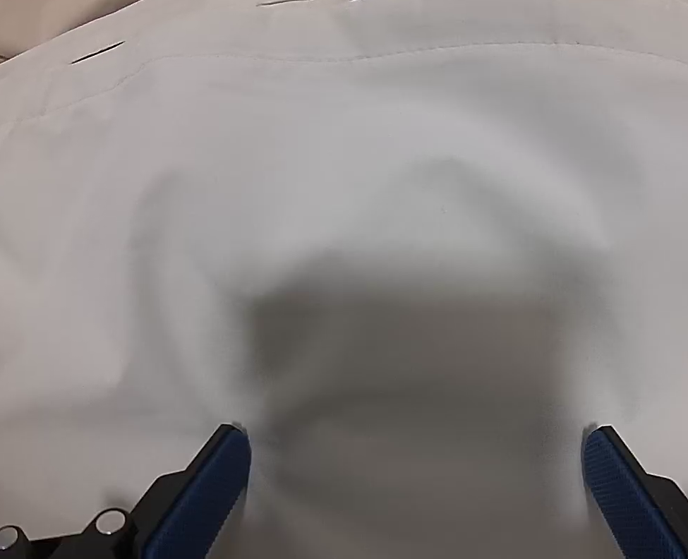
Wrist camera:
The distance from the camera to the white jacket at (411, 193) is 12.6 cm.
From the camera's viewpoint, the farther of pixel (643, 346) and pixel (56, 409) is pixel (56, 409).
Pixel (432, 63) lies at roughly 13.3 cm from the camera.
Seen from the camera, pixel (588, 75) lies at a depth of 11.6 cm.
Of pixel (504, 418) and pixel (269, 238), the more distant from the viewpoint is pixel (269, 238).
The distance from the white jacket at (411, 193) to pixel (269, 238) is 4.6 cm.
